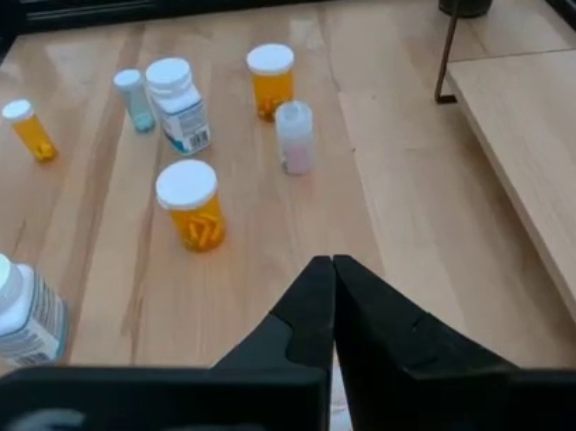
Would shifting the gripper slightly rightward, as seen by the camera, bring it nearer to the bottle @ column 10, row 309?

No

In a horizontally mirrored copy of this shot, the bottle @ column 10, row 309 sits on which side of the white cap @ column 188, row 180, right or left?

Right

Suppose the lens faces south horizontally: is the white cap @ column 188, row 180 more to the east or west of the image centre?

East

